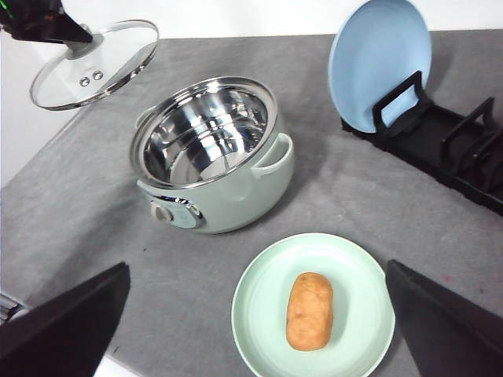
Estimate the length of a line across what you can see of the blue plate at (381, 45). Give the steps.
Real span ~ 19.4 cm
Opposite edges: (333, 101), (421, 18)
Span in the image = sqrt((421 - 333)**2 + (101 - 18)**2) = 121 px
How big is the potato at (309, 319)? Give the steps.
Real span ~ 8.8 cm
Opposite edges: (308, 350), (312, 272)
Span in the image = sqrt((312 - 308)**2 + (350 - 272)**2) = 78 px
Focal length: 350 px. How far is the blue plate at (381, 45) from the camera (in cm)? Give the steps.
Distance = focal length * real span / span in the image = 350 * 19.4 / 121 = 56.1 cm
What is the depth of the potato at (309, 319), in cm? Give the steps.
Distance = focal length * real span / span in the image = 350 * 8.8 / 78 = 39.5 cm
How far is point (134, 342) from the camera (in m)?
0.501
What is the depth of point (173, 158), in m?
0.611
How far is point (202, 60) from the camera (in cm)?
94.0
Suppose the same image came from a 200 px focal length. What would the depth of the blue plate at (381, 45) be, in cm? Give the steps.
Distance = focal length * real span / span in the image = 200 * 19.4 / 121 = 32.1 cm
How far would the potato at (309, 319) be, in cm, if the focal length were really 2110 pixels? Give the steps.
Distance = focal length * real span / span in the image = 2110 * 8.8 / 78 = 238.1 cm
